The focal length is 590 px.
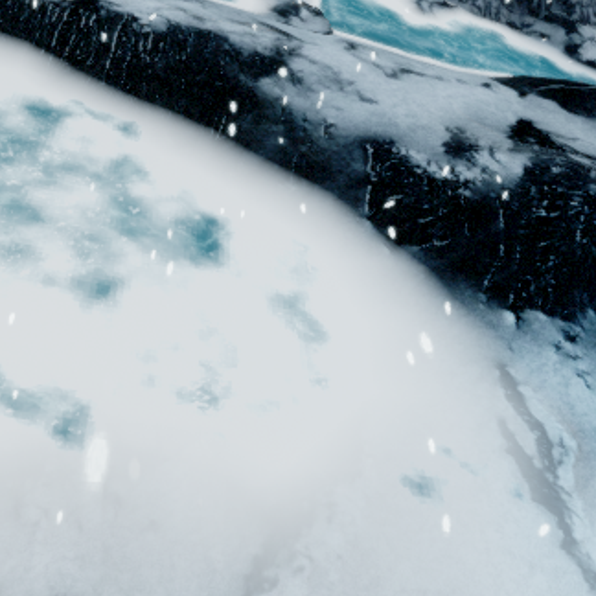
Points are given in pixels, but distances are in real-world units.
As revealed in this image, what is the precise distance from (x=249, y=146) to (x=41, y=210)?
2173mm

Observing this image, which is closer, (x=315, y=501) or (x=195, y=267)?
(x=315, y=501)

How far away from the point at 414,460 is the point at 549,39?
10128 mm

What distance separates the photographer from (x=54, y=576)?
3.01 metres

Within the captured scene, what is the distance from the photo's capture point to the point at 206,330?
4.54m

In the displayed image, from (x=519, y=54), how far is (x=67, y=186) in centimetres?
933

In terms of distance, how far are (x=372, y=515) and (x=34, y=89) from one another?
4765 millimetres

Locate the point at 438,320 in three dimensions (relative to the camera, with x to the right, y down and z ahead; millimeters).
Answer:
(1165, 167, 5337)

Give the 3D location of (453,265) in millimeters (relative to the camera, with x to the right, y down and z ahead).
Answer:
(1393, -328, 5710)

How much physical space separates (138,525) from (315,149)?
4.00m

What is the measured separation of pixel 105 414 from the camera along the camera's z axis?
3747mm

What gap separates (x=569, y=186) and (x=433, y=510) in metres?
3.85

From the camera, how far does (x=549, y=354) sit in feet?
17.8

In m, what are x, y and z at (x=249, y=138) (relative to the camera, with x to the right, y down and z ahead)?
(-0.51, -1.63, 5.84)

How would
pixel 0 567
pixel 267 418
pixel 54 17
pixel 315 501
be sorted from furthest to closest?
pixel 54 17
pixel 267 418
pixel 315 501
pixel 0 567

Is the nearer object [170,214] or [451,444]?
[451,444]

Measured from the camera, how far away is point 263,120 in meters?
6.01

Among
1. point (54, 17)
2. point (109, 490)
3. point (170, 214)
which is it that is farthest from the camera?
point (54, 17)

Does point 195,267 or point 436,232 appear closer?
point 195,267

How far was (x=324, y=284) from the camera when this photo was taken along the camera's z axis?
5.24 m

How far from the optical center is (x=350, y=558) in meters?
3.76

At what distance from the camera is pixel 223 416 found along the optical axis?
13.5ft

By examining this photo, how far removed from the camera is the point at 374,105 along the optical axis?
22.2ft
